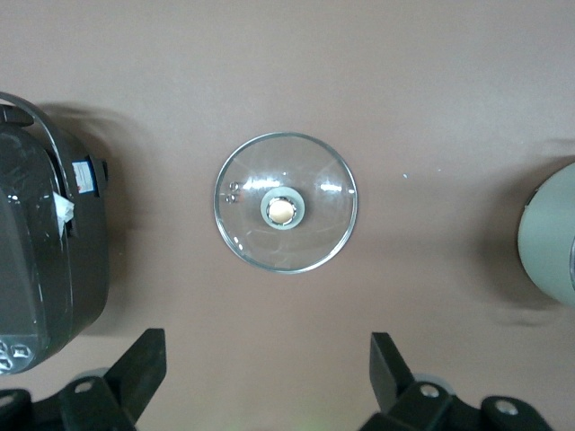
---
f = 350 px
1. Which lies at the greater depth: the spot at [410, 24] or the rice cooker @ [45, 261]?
spot at [410, 24]
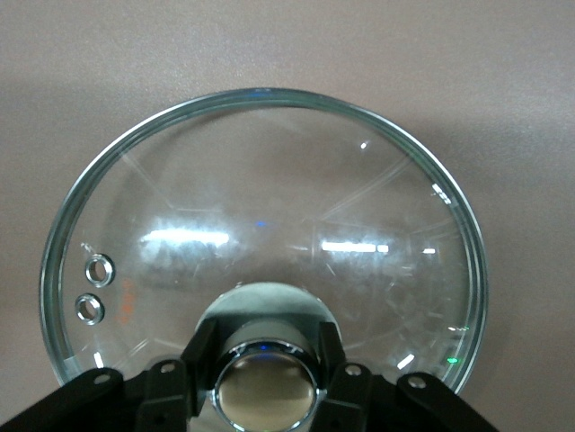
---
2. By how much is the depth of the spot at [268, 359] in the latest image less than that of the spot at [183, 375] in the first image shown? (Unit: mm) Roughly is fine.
534
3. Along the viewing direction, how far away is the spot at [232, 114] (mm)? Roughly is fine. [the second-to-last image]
565
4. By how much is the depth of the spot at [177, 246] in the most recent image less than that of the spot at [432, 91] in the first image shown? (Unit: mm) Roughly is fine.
347
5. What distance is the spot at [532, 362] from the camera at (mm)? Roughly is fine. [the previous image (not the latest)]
626
